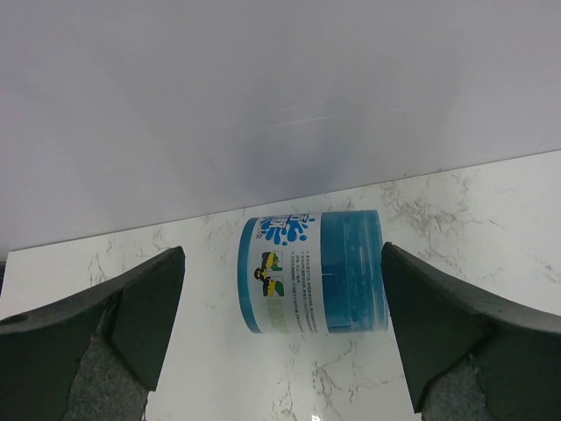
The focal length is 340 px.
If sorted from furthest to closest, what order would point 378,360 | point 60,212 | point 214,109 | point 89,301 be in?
point 60,212 → point 378,360 → point 214,109 → point 89,301

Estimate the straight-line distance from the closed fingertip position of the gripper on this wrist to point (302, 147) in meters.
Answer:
0.064

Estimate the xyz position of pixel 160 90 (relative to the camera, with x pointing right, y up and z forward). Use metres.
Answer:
(-0.048, 0.047, 0.133)

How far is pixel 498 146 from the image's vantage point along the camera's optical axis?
20.6 cm

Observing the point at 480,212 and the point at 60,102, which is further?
the point at 480,212

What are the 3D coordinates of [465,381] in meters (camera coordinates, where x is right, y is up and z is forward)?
(0.042, -0.040, 0.080)

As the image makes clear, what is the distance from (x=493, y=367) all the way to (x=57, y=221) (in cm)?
26.0

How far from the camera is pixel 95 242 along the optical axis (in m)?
0.263

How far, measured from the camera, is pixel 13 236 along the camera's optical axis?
0.820 feet

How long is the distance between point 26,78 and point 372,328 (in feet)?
0.584

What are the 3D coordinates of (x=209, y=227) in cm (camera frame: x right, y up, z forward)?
(-5.5, -1.1, 24.9)

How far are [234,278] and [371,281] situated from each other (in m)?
0.105

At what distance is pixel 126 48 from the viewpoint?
113 millimetres

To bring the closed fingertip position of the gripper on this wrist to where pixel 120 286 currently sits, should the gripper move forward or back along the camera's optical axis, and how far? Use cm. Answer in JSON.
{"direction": "back", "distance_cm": 5.0}

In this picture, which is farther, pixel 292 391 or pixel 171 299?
pixel 292 391

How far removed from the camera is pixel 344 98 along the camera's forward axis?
0.151m

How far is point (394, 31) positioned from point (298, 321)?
0.129 meters

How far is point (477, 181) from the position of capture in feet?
0.729

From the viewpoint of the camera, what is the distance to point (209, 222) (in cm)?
25.0

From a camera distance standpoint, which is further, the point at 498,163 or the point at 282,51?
the point at 498,163

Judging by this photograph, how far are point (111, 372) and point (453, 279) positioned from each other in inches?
3.92

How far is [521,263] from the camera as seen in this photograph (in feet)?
0.660

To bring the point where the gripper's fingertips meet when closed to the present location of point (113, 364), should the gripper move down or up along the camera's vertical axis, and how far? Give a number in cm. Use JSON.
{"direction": "down", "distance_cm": 2.2}

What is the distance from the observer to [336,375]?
20.1 centimetres

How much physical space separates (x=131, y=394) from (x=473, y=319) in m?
0.095

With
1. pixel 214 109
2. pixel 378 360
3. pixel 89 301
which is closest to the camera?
pixel 89 301

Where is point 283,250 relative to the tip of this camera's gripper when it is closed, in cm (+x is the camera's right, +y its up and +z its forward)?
(0.1, 0.0, 1.7)
